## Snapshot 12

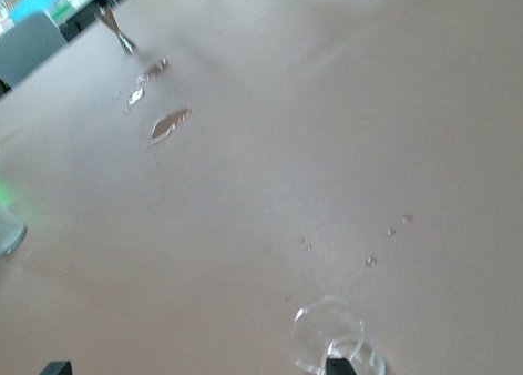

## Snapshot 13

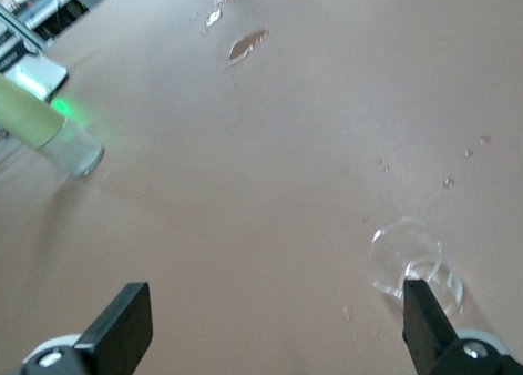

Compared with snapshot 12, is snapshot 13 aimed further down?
yes

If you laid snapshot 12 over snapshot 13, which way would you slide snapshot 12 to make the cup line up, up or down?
up

